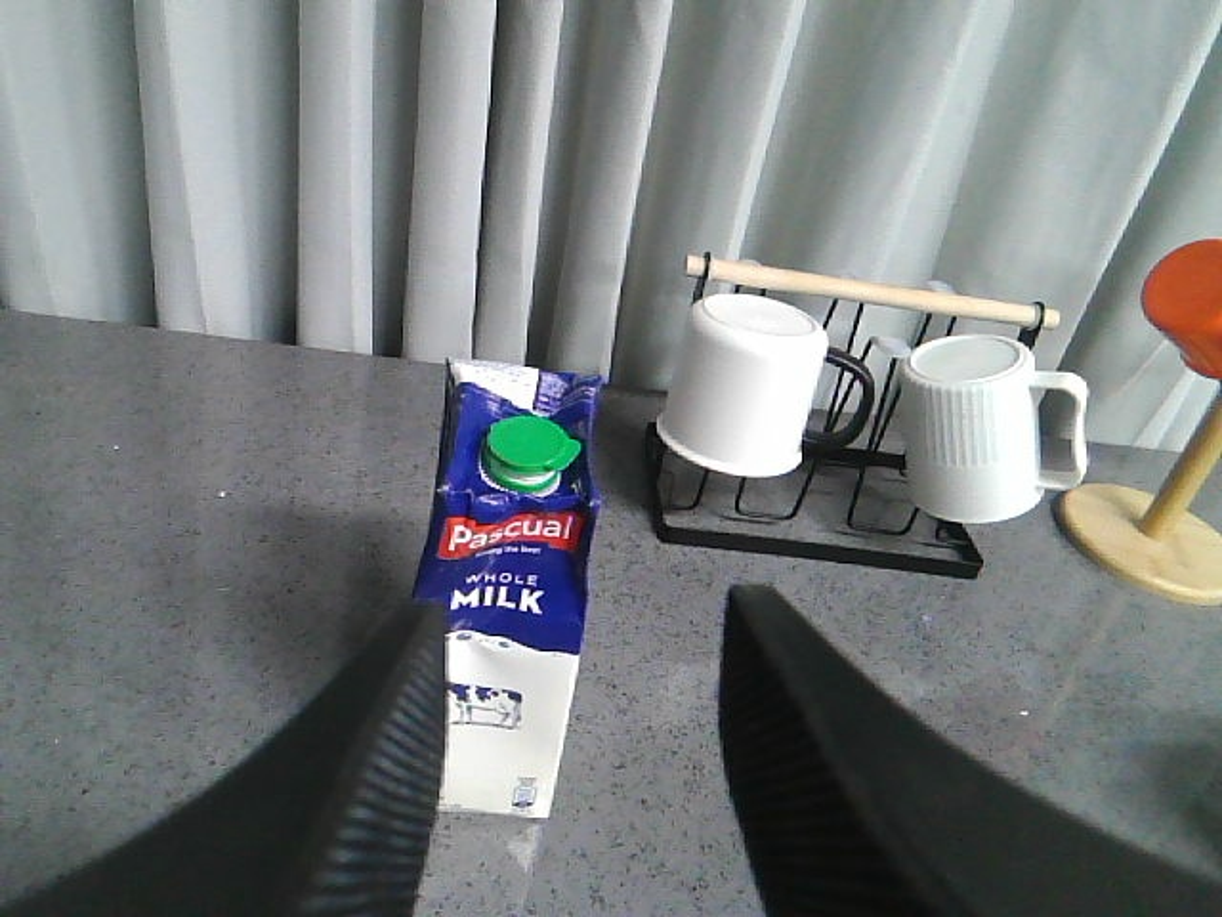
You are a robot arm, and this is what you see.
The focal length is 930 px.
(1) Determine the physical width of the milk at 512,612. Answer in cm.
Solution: 6.7 centimetres
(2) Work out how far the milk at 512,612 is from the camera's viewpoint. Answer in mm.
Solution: 377 millimetres
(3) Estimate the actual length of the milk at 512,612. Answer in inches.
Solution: 8.1 inches
